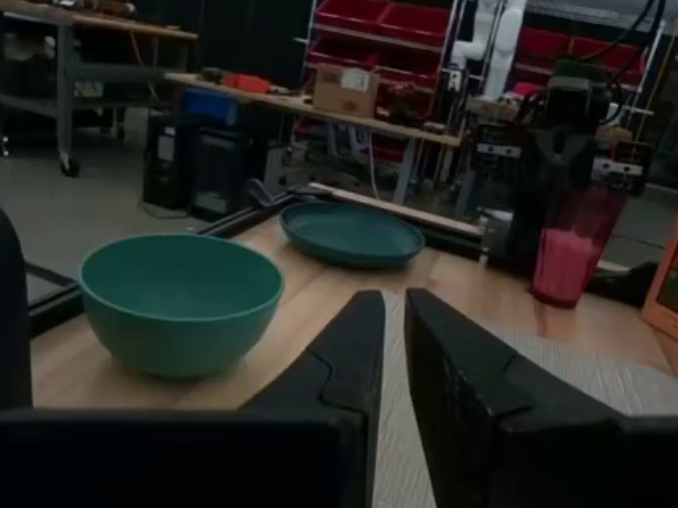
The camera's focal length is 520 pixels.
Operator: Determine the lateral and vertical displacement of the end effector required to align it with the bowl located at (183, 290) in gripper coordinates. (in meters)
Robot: Left: 0.158 m / down: 0.147 m
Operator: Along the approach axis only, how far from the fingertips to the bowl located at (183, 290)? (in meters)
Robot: 0.298 m
